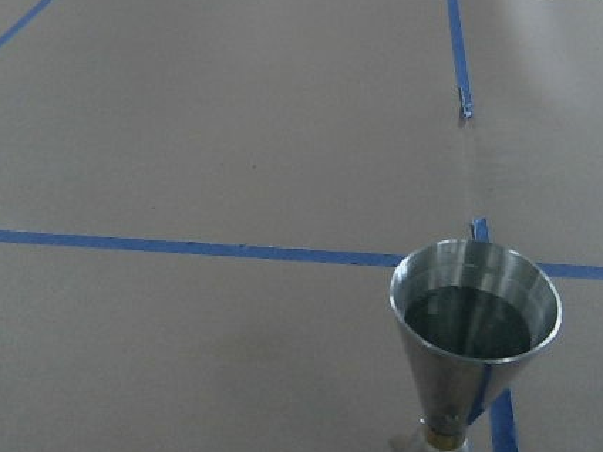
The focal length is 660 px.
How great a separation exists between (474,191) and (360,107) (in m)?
0.125

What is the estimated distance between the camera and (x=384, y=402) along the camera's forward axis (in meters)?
0.294

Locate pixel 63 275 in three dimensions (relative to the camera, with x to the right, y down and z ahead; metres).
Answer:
(-0.129, 0.027, 0.366)

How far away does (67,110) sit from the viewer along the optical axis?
1.652ft

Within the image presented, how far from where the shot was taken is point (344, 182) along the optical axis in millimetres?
423

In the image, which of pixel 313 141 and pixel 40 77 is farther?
pixel 40 77

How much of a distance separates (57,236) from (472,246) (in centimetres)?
27.4

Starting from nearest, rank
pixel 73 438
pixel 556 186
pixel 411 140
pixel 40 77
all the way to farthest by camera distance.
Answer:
1. pixel 73 438
2. pixel 556 186
3. pixel 411 140
4. pixel 40 77

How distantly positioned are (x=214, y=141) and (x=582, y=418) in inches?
11.63

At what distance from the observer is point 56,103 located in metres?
0.513

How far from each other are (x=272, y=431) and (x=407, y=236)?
0.146 m

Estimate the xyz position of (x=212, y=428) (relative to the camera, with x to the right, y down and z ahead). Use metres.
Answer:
(-0.038, 0.088, 0.288)

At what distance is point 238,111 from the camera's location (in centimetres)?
49.7

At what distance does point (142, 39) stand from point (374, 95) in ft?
0.743

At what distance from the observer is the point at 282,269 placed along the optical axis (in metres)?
0.364

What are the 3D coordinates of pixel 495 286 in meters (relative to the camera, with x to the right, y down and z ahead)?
(0.058, 0.018, 0.196)

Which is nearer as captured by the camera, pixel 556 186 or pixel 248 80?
pixel 556 186

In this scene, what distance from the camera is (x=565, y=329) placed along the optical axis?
32.3 cm

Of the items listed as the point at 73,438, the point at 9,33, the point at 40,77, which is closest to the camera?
the point at 73,438

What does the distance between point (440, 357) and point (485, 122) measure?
0.336 meters

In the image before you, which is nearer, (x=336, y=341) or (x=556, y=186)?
(x=336, y=341)

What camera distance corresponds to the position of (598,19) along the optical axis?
1.991 feet

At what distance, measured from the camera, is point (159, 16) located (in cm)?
63.5
